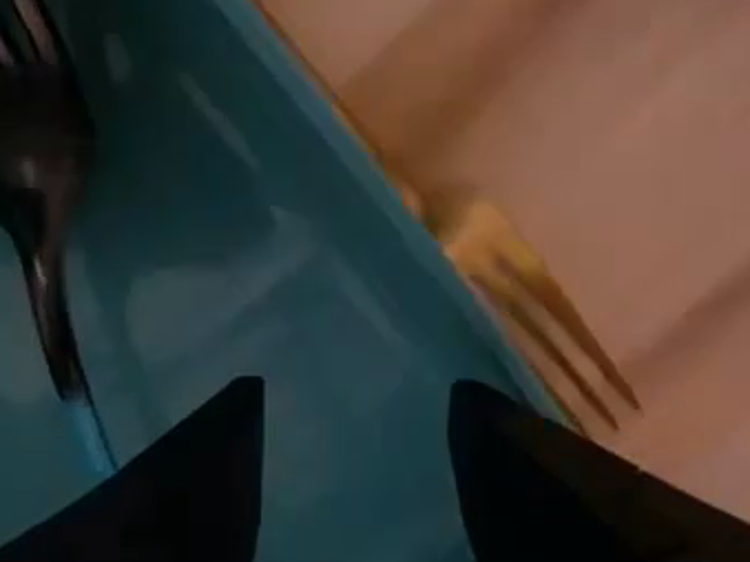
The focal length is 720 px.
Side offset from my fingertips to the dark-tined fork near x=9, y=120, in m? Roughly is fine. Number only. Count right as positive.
-0.06

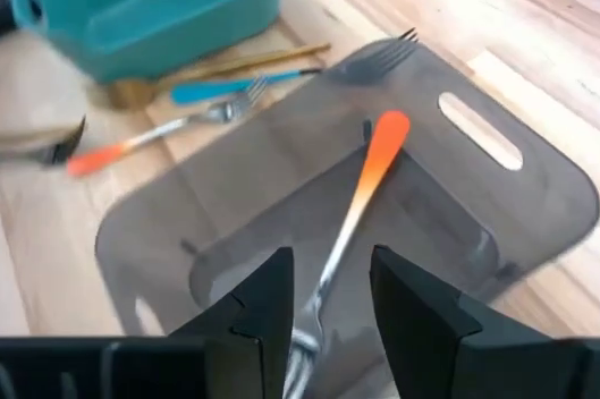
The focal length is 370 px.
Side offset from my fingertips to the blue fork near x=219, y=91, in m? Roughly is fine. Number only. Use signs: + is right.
-0.08

